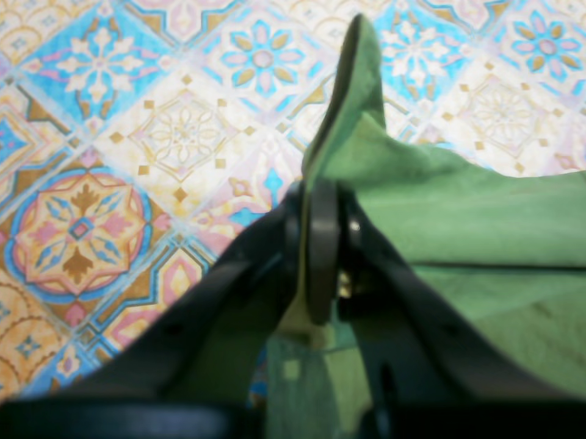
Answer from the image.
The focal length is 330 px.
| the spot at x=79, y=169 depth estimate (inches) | 9.3 |
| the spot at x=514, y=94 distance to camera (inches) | 10.1 |
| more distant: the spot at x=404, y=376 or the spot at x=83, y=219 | spot at x=83, y=219 |
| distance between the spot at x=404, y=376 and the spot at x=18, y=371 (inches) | 9.0 |
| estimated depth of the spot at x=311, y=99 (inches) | 10.0 |
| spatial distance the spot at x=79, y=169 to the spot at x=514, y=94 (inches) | 13.1 |
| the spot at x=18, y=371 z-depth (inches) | 7.8 |
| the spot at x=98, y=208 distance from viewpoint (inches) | 9.0 |
